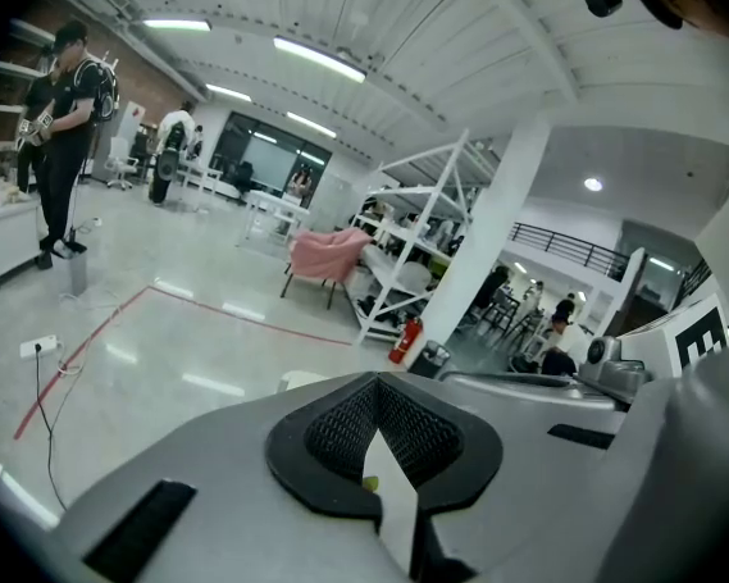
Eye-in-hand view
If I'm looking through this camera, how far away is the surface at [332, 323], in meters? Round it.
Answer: That's 1.75 meters.
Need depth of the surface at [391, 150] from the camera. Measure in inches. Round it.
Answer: It's 152 inches away.
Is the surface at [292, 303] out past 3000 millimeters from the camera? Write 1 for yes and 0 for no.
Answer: 0
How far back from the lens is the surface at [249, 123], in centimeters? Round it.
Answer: Approximately 367 centimeters.
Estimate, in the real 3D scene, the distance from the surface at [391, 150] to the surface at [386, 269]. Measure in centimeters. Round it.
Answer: Close to 364 centimeters.
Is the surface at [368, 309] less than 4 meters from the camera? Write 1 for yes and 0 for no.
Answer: 1
